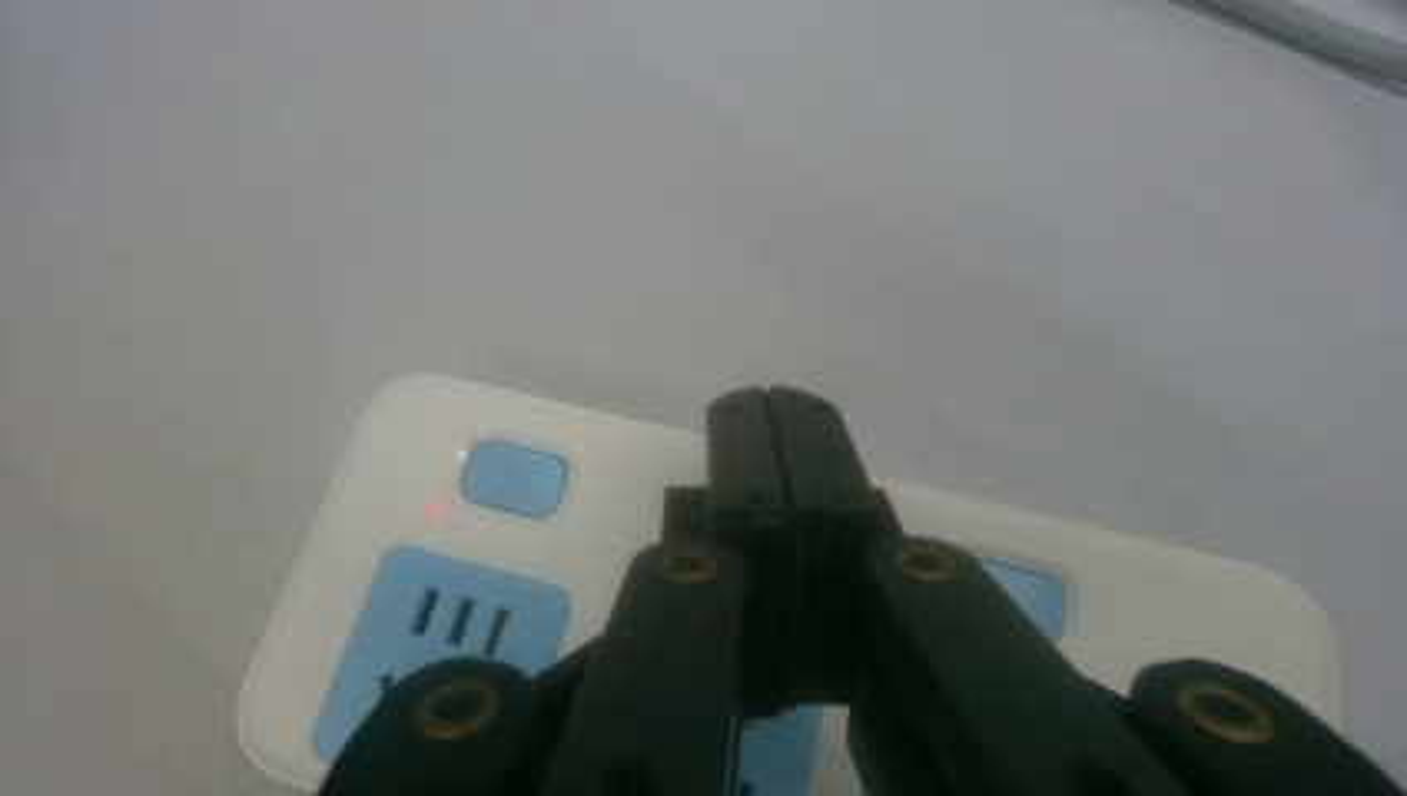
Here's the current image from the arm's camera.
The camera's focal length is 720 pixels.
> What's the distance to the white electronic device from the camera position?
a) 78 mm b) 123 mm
b
